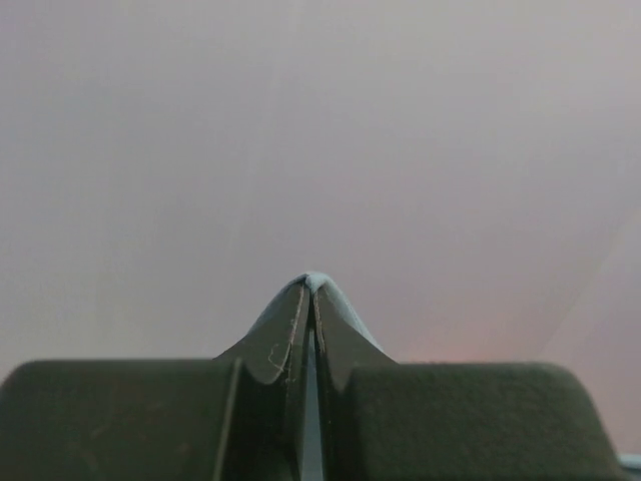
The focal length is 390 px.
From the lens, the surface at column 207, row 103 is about 52 centimeters away.
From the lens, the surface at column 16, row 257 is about 54 centimeters away.
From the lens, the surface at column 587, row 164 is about 75 centimeters away.
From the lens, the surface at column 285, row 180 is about 60 centimeters away.
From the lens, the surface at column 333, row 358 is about 8 centimeters away.
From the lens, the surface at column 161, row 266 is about 61 centimeters away.
